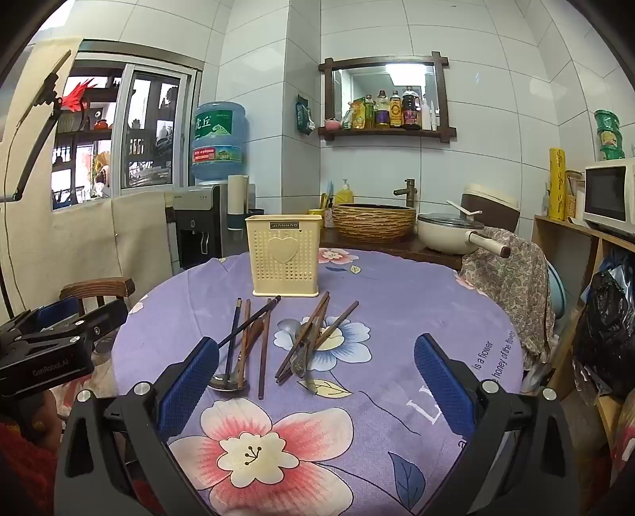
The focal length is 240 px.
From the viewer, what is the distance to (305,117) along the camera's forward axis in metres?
1.06

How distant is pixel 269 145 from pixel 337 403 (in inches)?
44.22

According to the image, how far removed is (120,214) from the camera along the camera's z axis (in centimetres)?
79.8

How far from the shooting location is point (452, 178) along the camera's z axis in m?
1.08

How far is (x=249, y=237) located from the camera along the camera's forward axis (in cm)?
44.4

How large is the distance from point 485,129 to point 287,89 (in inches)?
41.44

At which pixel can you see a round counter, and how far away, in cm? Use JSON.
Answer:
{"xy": [397, 301], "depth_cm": 44.6}

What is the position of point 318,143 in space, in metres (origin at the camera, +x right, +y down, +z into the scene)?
(0.004, -0.733, 1.316)

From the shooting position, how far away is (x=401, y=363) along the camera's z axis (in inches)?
10.77

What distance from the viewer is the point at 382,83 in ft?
3.52

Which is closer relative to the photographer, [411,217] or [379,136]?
[411,217]

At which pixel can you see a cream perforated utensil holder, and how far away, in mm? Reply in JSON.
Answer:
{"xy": [283, 256], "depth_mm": 455}

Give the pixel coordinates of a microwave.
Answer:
[609, 195]

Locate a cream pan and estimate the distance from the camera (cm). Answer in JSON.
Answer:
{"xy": [448, 234], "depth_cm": 76.3}

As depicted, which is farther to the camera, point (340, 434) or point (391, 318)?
point (391, 318)

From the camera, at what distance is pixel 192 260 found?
44.22 inches

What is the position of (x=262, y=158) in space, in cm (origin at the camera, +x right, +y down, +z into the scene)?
(-26.6, -52.7, 108.1)

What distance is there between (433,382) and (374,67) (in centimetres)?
159.1

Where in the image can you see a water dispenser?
(202, 222)

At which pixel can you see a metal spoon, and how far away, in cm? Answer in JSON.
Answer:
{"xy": [228, 382], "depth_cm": 23.3}

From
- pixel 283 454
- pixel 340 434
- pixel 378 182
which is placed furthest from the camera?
pixel 378 182

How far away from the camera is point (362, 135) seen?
122.5 cm

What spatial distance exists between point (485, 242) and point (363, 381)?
641 millimetres
